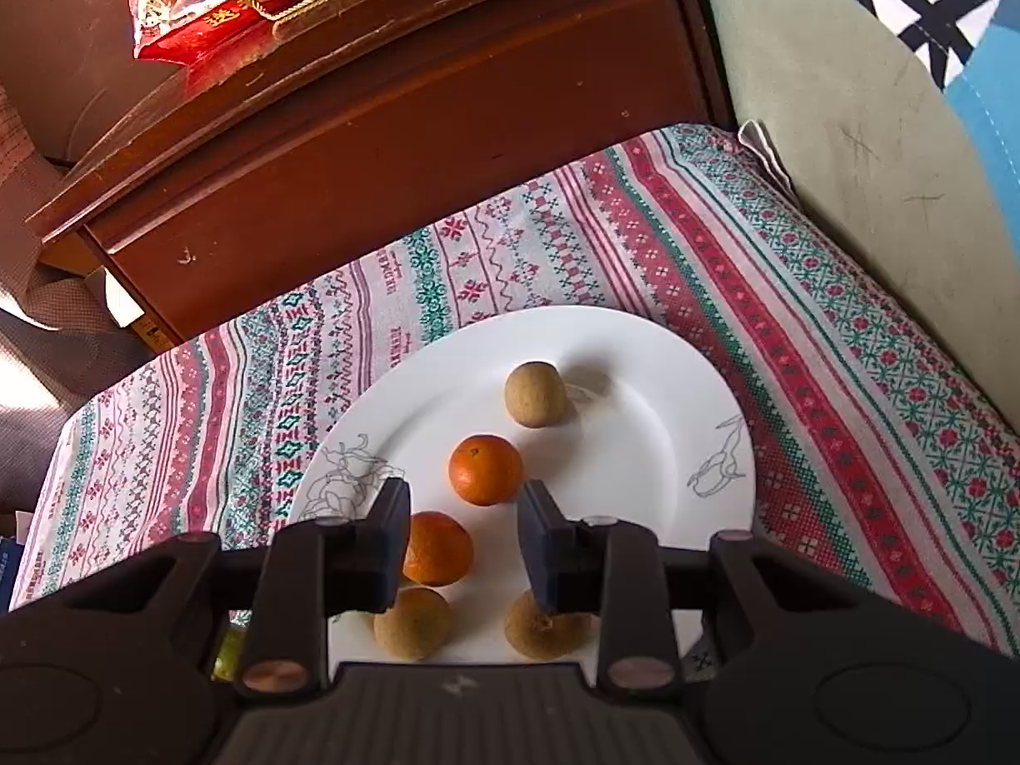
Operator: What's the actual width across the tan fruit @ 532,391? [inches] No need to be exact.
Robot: 1 in.
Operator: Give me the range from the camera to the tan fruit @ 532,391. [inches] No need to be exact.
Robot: 10 in.
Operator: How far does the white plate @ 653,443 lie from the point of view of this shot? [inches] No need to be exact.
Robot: 9 in.
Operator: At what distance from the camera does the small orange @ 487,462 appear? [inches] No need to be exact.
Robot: 10 in.
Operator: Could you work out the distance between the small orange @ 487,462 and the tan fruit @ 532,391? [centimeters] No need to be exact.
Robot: 4 cm.
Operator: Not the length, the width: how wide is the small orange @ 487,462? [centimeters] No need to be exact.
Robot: 3 cm.
